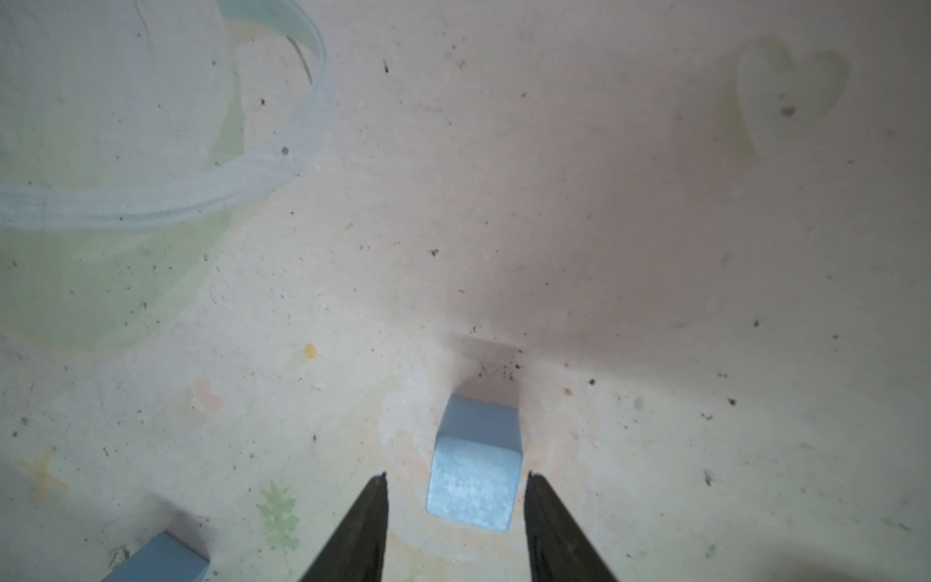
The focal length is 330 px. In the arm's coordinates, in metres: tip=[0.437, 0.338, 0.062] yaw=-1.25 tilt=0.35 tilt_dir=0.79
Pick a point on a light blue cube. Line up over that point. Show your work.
Light blue cube: at (476, 451)
Spot straight below the gripper: (460, 459)
Offset right in the picture ≈ 0.005 m
Offset up in the picture ≈ 0.003 m
Picture right, in the arm's axes = (cos(yaw), sin(yaw)) = (cos(-1.25), sin(-1.25)) = (0.315, -0.949)
Picture up, in the arm's axes = (-sin(yaw), cos(yaw)) = (0.949, 0.315)
Move = offset right × picture right + offset up × picture up = 0.005 × (0.315, -0.949) + 0.003 × (0.949, 0.315) = (0.004, -0.004) m
Target = tip + move = (0.437, 0.338) + (0.004, -0.004) = (0.441, 0.334) m
Length of the move = √(0.004² + (-0.004)²) = 0.006 m
Lined up before the move (within 0.02 m)? 0.006 < 0.02, so yes
